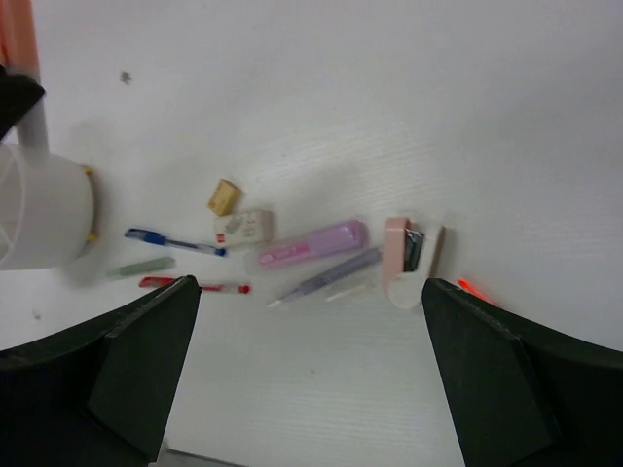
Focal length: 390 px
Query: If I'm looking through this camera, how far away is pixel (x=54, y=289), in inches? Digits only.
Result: 20.5
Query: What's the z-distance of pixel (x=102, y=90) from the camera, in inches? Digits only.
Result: 19.7
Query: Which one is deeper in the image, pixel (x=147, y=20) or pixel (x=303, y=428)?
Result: pixel (x=147, y=20)
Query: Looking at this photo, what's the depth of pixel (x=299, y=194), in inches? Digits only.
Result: 13.6
